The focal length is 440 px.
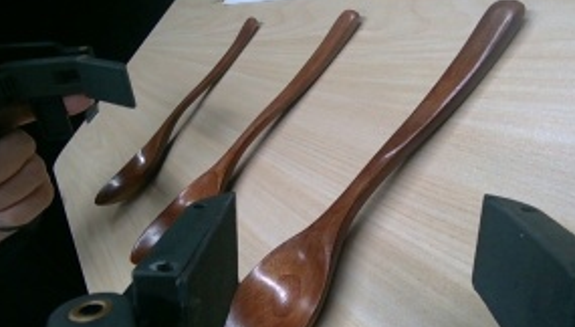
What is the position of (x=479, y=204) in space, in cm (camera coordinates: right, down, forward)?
(6.1, 1.3, 13.6)

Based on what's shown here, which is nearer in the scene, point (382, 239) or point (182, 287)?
point (182, 287)

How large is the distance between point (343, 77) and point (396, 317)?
13.4cm

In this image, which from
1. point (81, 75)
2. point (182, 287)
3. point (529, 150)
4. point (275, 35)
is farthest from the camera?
point (275, 35)

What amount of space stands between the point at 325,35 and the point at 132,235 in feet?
0.598

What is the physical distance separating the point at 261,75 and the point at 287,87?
5.0 centimetres

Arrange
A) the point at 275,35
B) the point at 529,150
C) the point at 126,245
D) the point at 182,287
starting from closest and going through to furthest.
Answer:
the point at 182,287
the point at 529,150
the point at 126,245
the point at 275,35

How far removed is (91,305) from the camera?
7.0 centimetres

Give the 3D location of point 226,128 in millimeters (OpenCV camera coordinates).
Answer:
(-39, -23, 292)

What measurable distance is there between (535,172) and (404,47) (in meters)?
0.100

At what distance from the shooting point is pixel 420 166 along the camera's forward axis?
0.161m

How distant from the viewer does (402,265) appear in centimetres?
14.3

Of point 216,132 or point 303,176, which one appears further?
point 216,132

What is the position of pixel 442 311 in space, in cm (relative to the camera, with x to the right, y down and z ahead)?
(4.6, 4.4, 12.5)

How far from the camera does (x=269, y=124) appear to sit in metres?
0.251

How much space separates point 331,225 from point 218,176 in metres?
0.099

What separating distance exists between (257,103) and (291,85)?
3.5 centimetres

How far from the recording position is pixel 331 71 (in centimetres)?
24.1

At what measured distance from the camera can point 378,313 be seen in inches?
5.49

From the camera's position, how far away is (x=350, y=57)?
23.7 cm

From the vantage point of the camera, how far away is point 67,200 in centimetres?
44.9

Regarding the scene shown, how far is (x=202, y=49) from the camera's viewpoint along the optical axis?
1.368 feet

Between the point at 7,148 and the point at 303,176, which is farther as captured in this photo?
the point at 7,148
